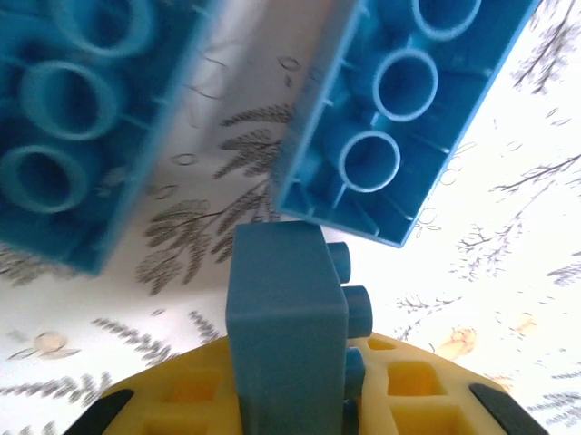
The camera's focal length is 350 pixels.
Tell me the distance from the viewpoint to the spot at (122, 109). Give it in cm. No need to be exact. It's 6 cm away.
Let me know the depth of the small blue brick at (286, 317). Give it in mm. It's 57 mm away.
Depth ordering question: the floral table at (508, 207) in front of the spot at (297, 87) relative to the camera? nope
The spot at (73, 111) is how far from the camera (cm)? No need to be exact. I'd estimate 6 cm.
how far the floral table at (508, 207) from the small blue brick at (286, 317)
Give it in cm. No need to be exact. I'd say 9 cm.
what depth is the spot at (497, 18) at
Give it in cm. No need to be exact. Looks like 6 cm.
